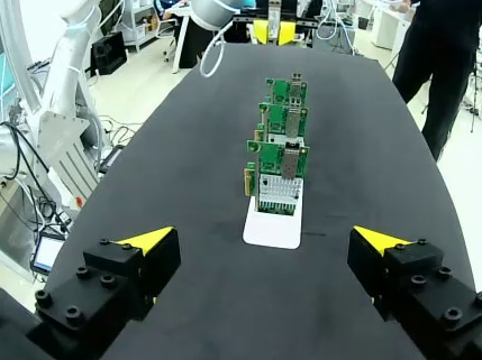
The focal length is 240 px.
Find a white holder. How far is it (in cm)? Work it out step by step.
Location: (266, 229)
Opposite edges: (246, 217), (301, 219)
Size in pixels = sqrt((301 - 246)^2 + (219 - 217)^2) = 55 px
Physical size: about 8.0 cm
Distance from the camera = focal length * physical size / size in pixels = 240 * 8.0 / 55 = 34.9 cm
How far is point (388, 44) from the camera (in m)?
3.52
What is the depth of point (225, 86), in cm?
63.7
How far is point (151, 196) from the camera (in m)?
0.36
